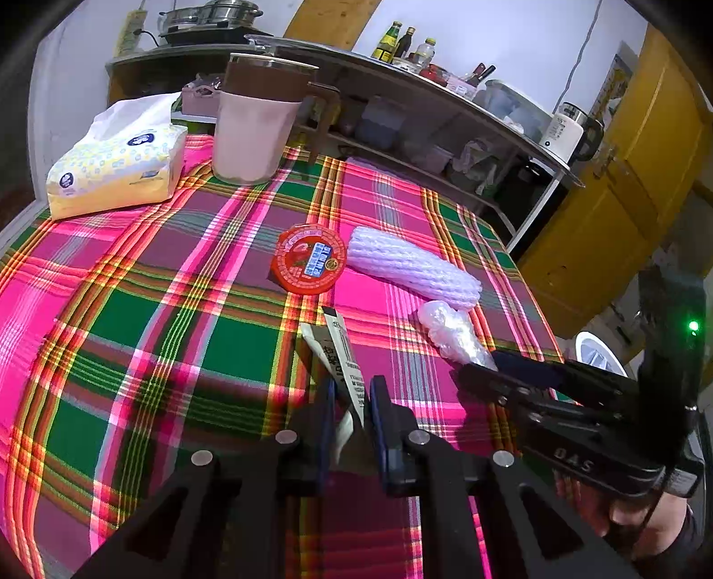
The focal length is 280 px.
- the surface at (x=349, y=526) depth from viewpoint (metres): 0.089
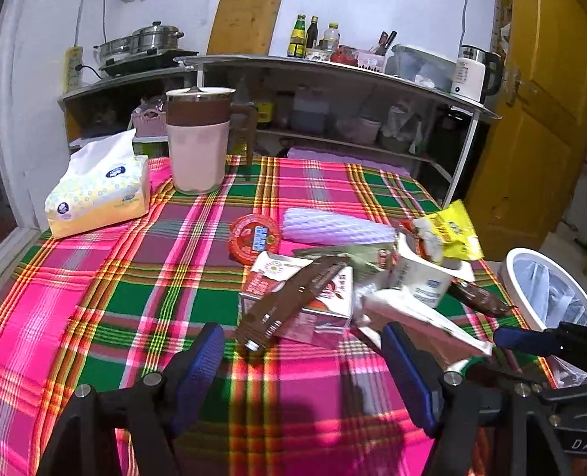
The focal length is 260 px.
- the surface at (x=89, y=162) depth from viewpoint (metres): 0.248
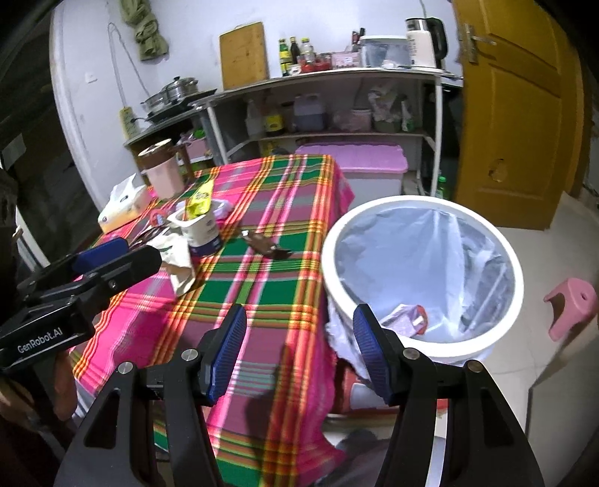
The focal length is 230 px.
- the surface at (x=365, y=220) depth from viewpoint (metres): 0.310
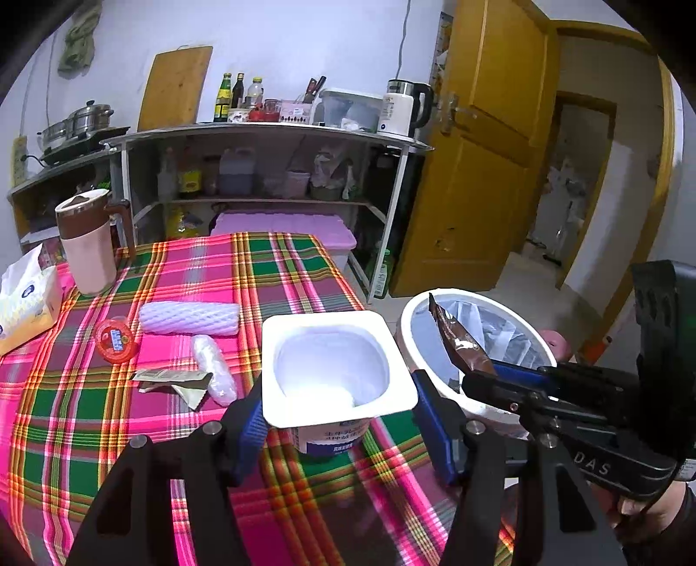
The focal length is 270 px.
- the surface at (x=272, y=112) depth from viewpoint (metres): 0.802
